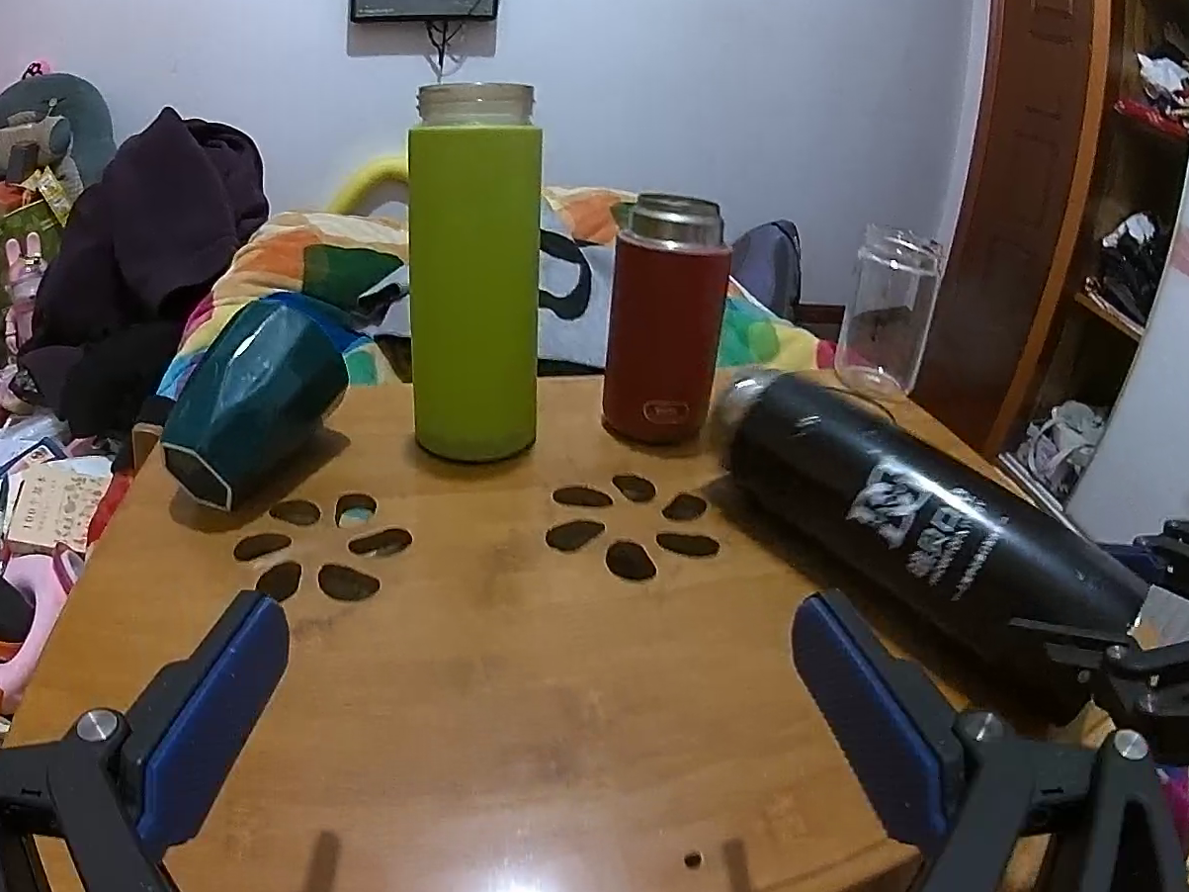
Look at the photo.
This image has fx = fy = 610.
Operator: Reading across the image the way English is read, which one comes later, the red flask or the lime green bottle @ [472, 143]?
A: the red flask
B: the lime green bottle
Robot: A
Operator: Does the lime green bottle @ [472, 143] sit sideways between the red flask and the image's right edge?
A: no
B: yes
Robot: A
